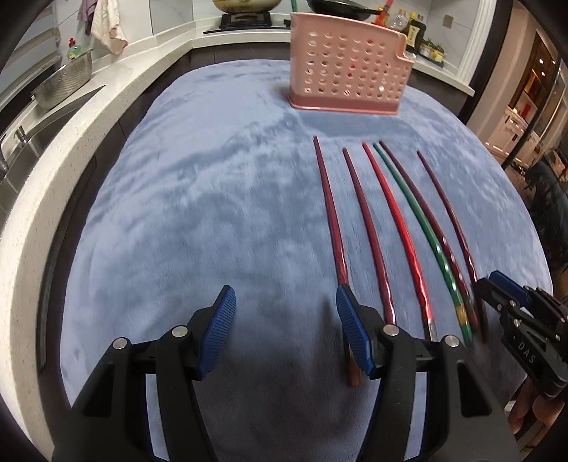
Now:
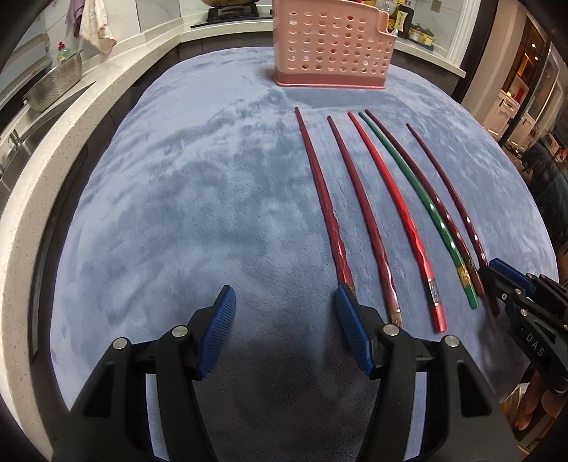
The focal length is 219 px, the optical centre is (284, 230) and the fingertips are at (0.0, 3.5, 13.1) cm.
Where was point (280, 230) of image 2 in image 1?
[296, 272]
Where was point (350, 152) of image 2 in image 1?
[364, 190]
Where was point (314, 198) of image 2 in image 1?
[328, 240]
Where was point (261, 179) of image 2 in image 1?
[277, 217]
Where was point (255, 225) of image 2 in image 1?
[272, 267]
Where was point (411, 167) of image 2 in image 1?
[421, 205]
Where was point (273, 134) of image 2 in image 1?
[289, 167]
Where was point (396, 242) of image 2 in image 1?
[402, 284]
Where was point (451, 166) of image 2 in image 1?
[459, 202]
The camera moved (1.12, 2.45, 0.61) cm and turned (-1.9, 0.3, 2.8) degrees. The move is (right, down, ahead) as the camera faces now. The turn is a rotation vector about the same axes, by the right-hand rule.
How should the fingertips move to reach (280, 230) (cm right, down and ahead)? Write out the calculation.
Same point in image 1: (296, 272)
Lens distortion: small
Corrected for the turn = (296, 272) rotated by (1.9, -0.3, -2.8) degrees = (297, 264)
Parallax in y = 264 − 230 = 34 px
Pixels from centre = 264 − 230 = 34 px
Depth = (focal length × move down − pixels from centre × move ahead) ÷ parallax = (219 × 2.45 − 34 × 0.61) ÷ 34 = (536.55 − 20.74) ÷ 34 = 515.81 ÷ 34 = 15.2 cm
Right of the camera = (x − centre x) × depth ÷ focal length = (280 − 284) × 15.2 ÷ 219 = -0.3 cm
Down from the camera = (y − centre y) × depth ÷ focal length = (230 − 230) × 15.2 ÷ 219 = 0.0 cm
Offset = (right, down, depth) − fingertips = (-0.3, 0.0, 15.2) − (0.0, 3.5, 13.1) = (-0.3, -3.5, 2.1) cm
Would the fingertips close on that exact spot? no
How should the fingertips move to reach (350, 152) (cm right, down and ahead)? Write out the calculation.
Same point in image 1: (364, 190)
Lens distortion: too large to triangulate
Depth by eye ≈ 19.0 cm
Right of the camera ≈ 6.2 cm
Down from the camera ≈ -7.3 cm
Offset = (right, down, depth) − fingertips = (6.2, -7.3, 19.0) − (0.0, 3.5, 13.1) = (6.2, -10.8, 5.9) cm
Would the fingertips close on that exact spot? no
